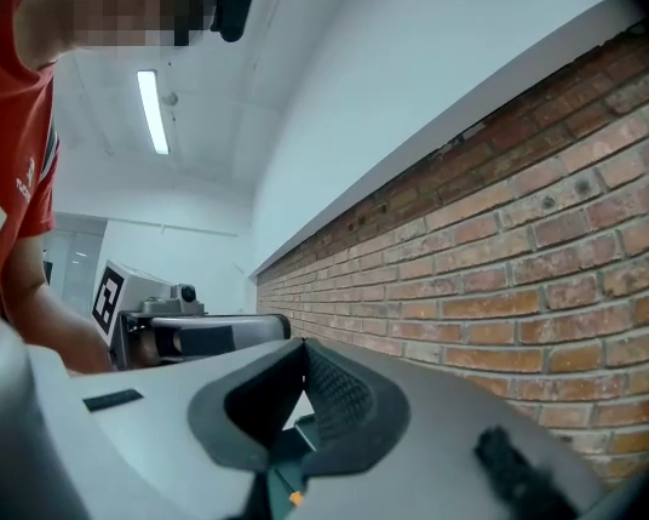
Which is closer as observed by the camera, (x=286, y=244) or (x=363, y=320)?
(x=363, y=320)

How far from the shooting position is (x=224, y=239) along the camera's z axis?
2680mm

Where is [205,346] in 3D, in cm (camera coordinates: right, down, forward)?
(-7.9, 6.0, 10.4)

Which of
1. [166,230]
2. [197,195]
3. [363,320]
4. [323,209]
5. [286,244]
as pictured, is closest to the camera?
[363,320]

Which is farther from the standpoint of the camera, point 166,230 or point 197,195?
point 197,195

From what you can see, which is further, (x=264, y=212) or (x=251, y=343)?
(x=264, y=212)

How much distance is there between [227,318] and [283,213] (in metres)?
1.20

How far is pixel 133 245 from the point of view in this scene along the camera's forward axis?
190.4cm

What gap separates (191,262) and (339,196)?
2.69 meters

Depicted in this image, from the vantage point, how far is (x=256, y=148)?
2221 mm

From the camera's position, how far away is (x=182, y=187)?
94.57 inches

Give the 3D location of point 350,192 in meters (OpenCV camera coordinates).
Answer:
(0.095, -0.239, 0.624)

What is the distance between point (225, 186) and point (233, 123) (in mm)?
1219

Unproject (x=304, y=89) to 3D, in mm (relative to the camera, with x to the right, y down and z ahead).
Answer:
(-130, -1417, 1165)

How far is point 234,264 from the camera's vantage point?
2700 millimetres

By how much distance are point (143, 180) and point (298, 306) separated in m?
3.36

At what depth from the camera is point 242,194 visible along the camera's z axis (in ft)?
9.67

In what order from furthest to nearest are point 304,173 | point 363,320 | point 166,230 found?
point 166,230, point 304,173, point 363,320

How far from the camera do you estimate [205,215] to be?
256.1cm

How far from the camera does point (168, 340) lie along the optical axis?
0.10 metres

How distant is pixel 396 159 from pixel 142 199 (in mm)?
3540

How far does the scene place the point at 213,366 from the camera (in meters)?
0.06

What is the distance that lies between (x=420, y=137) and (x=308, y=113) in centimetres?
99.4
